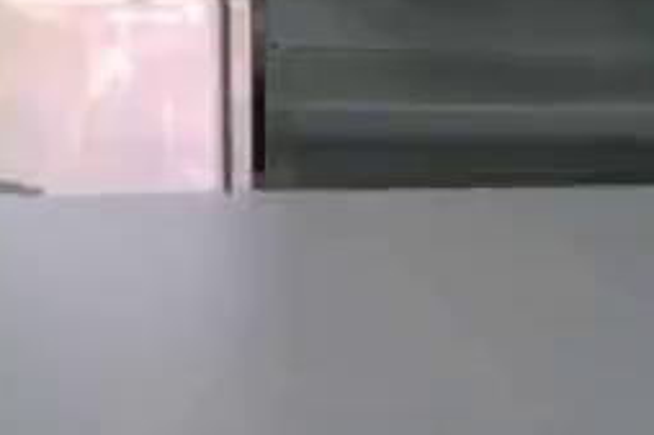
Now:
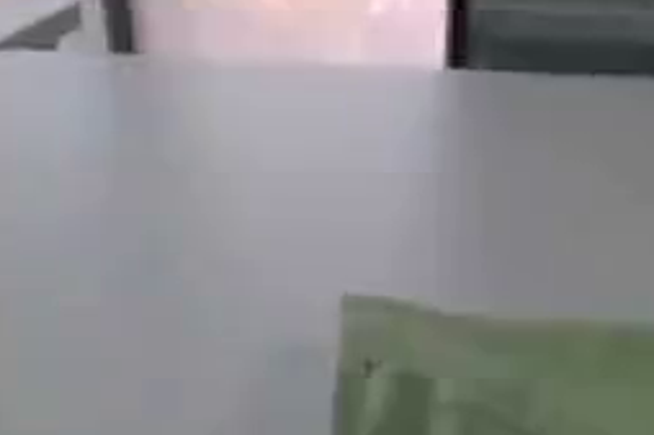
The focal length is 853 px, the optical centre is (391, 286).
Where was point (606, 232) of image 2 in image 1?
[559, 370]
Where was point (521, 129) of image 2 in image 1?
[415, 257]
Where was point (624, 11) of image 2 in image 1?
[409, 106]
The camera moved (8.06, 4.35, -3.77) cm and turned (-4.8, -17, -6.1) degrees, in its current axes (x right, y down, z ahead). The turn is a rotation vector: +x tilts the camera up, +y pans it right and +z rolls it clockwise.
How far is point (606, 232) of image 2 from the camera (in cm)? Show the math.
In image 1: (559, 370)
Lens distortion: small
With the camera's turn undone = (559, 370) rotated by (4.8, 17, 6.1) degrees = (837, 337)
Disparity in x = 837 - 606 = 231 px
Pixels from centre = 837 - 391 = 446 px
Depth = (focal length · move right - pixels from centre · move ahead) / disparity = (853 · 8.06 - 446 · (-3.77)) / 231 = (6875.18 - (-1681.42)) / 231 = 8556.6 / 231 = 37.0 cm
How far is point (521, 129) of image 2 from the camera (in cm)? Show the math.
In image 1: (415, 257)
Lens distortion: small
With the camera's turn undone = (415, 257) rotated by (4.8, 17, 6.1) degrees = (686, 198)
Disparity in x = 686 - 521 = 165 px
Pixels from centre = 686 - 391 = 295 px
Depth = (focal length · move right - pixels from centre · move ahead) / disparity = (853 · 8.06 - 295 · (-3.77)) / 165 = (6875.18 - (-1112.15)) / 165 = 7987.33 / 165 = 48.4 cm
